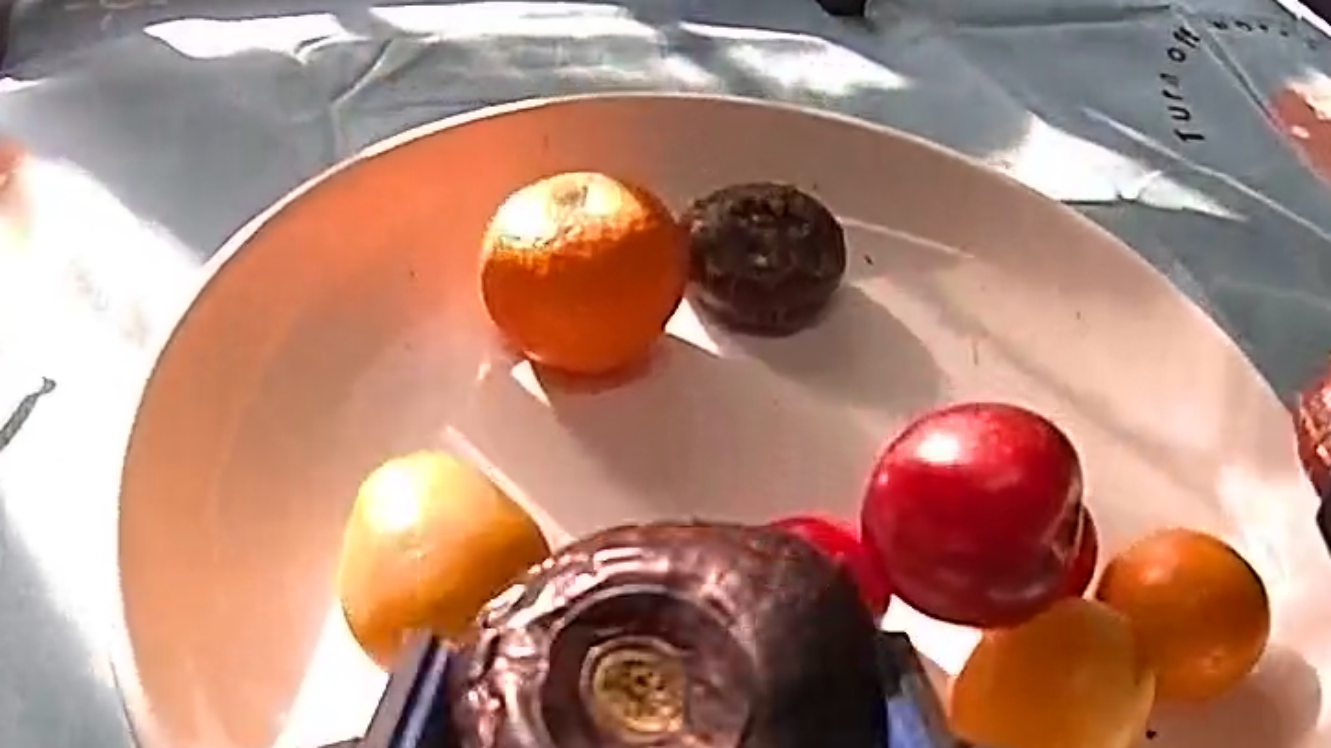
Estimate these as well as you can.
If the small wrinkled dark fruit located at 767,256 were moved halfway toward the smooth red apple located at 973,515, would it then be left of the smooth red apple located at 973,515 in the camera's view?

yes

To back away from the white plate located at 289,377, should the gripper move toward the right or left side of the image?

right

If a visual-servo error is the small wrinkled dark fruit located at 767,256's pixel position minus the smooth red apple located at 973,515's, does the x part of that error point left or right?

left

